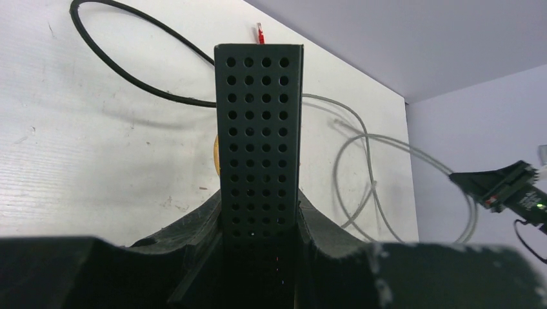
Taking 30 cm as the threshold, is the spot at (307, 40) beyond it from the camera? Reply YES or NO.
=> YES
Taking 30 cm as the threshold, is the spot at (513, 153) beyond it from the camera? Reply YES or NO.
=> YES
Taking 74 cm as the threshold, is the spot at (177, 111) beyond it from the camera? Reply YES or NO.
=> NO
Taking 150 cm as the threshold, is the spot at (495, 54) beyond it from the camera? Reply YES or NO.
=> NO
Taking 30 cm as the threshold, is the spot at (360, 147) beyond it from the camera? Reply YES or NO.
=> YES
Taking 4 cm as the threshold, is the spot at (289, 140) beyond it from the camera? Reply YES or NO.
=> YES
